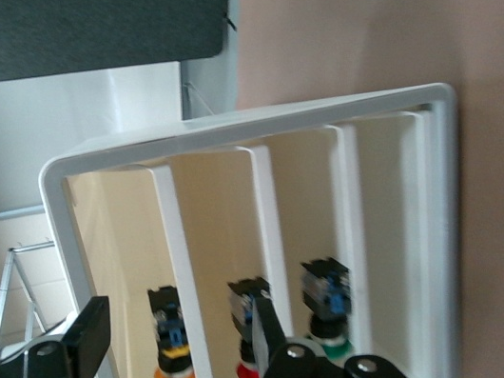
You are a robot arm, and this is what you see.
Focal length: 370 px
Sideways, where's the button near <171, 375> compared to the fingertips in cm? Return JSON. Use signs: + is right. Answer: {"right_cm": -1.5}
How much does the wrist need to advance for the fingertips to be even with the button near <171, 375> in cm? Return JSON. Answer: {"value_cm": 12.1}
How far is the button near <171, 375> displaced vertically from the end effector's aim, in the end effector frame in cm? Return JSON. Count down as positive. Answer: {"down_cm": 9.9}
